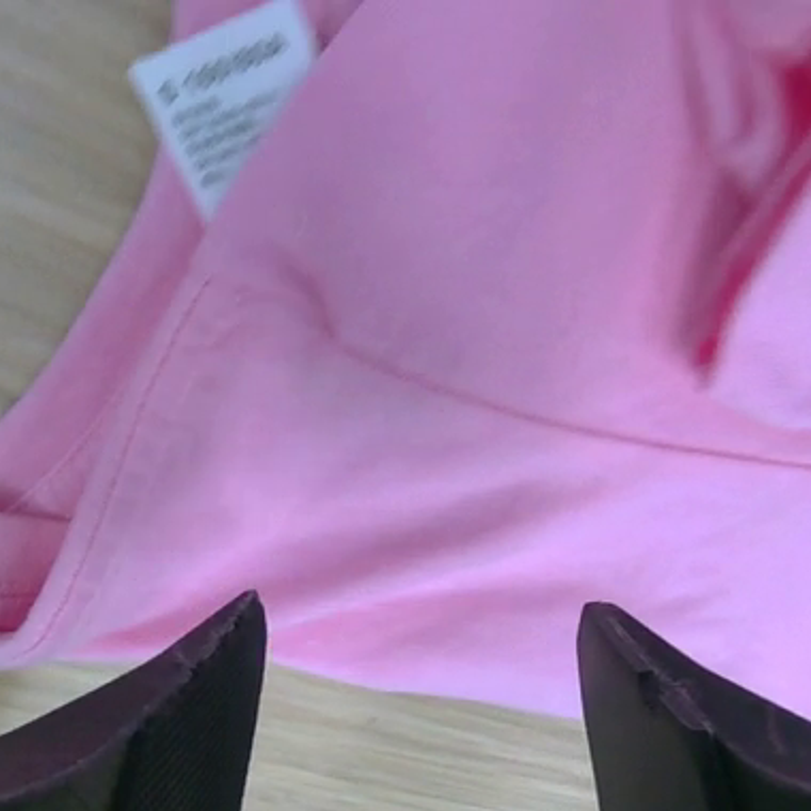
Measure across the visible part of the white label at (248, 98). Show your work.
Actual span: about 2.9 cm
Opposite edges: (165, 143), (309, 67)
Span in pixels = sqrt((309 - 165)^2 + (143 - 67)^2) = 163 px
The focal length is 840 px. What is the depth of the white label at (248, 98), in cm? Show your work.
Depth = focal length * actual span / span in pixels = 840 * 2.9 / 163 = 14.9 cm
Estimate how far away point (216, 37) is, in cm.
14.2
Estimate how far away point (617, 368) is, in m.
0.189
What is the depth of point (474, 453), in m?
0.194
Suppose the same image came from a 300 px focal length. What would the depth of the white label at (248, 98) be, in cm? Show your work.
Depth = focal length * actual span / span in pixels = 300 * 2.9 / 163 = 5.3 cm
